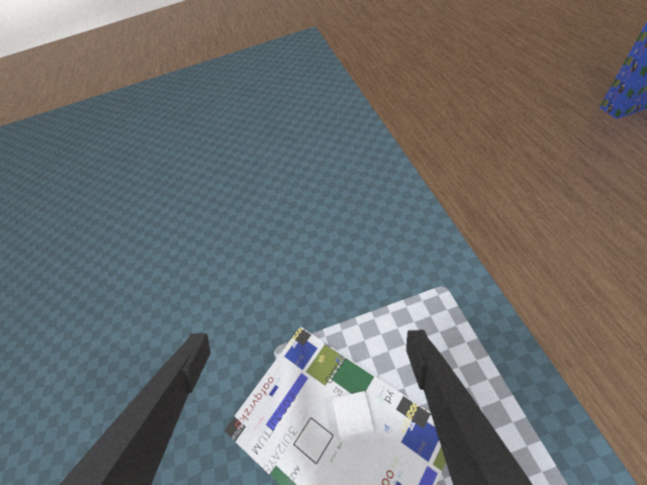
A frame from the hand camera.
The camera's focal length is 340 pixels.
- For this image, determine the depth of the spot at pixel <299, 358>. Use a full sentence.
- The spot at pixel <299, 358> sits 0.367 metres from the camera.
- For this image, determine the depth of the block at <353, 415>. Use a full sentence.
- The block at <353, 415> sits 0.311 metres from the camera.
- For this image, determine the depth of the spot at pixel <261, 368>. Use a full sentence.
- The spot at pixel <261, 368> sits 0.380 metres from the camera.
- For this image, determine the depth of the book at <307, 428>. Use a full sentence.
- The book at <307, 428> sits 0.327 metres from the camera.
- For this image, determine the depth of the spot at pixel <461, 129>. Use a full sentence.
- The spot at pixel <461, 129> sits 1.798 metres from the camera.
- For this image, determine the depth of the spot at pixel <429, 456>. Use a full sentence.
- The spot at pixel <429, 456> sits 0.299 metres from the camera.
